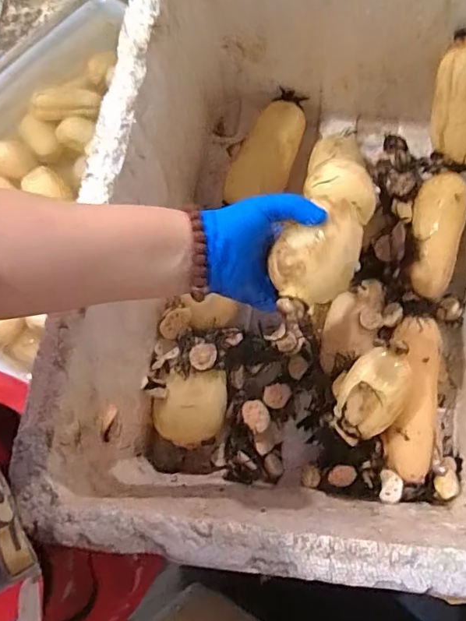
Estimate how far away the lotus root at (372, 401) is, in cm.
55.4
